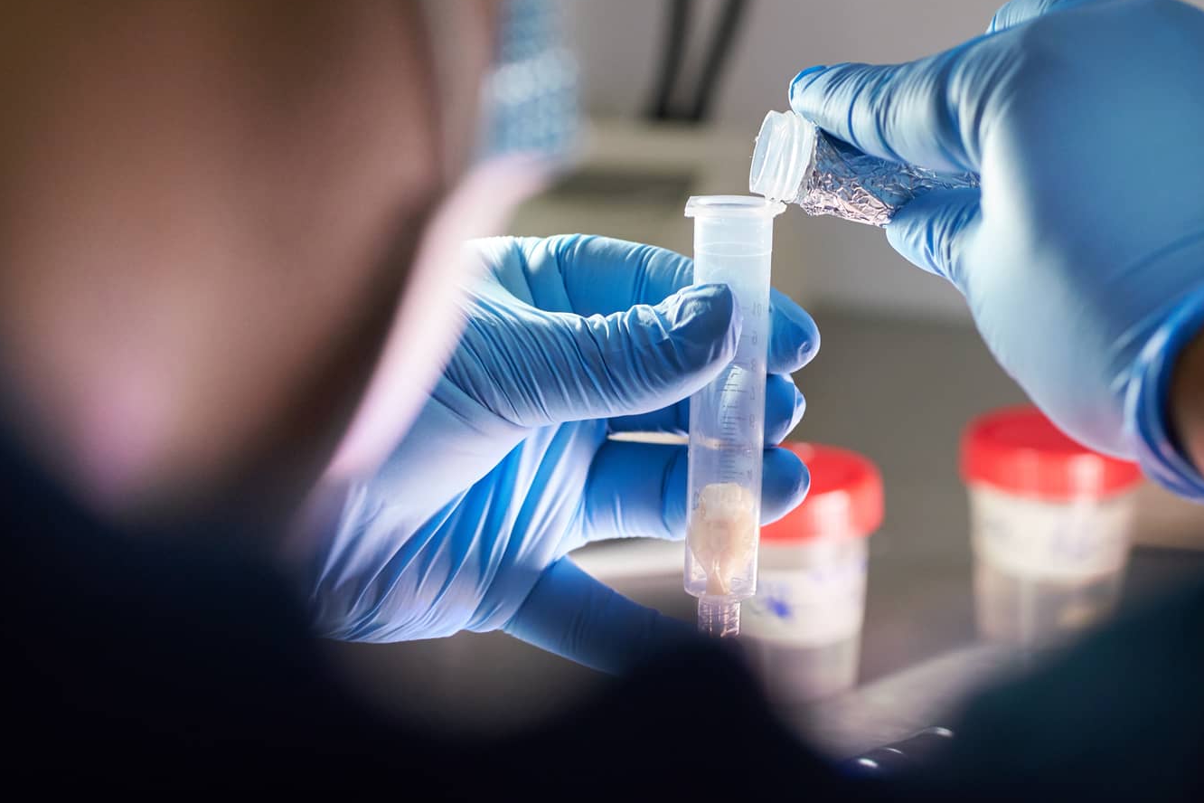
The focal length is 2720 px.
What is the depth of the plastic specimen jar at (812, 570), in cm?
69.6
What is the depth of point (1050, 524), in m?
0.722
